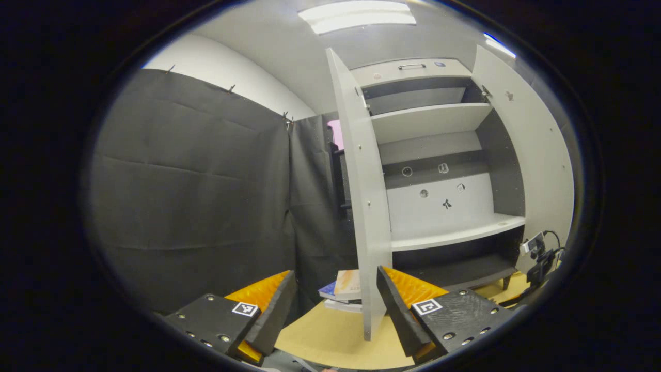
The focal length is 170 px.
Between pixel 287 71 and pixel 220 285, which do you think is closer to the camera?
pixel 220 285

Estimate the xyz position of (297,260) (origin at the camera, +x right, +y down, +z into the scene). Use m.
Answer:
(-0.199, 0.490, 0.895)

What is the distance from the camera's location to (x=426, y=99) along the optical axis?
54.0 centimetres

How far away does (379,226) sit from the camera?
0.288 metres

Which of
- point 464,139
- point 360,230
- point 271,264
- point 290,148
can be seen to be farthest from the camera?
point 290,148

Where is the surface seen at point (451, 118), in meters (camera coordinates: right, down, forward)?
(0.456, -0.301, 0.445)

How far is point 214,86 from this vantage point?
0.714 meters

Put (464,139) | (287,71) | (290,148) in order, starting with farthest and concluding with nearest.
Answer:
(287,71) → (290,148) → (464,139)

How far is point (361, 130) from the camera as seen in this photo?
30.4 cm

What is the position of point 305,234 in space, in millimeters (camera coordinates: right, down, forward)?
(-145, 300, 908)

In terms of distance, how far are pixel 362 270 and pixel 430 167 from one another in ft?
1.962

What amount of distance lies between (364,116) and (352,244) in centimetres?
68.0

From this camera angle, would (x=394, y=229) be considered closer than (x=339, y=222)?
Yes

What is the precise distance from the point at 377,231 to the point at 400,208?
424 mm

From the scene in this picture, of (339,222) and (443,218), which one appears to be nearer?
(443,218)

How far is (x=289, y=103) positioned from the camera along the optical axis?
2.255m

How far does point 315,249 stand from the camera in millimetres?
865

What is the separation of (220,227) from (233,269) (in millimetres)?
262

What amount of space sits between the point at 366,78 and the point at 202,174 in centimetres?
91.8

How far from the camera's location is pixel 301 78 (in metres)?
1.987

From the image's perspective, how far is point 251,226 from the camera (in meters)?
0.853

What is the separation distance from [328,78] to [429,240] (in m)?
2.650

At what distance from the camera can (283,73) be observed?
6.097ft
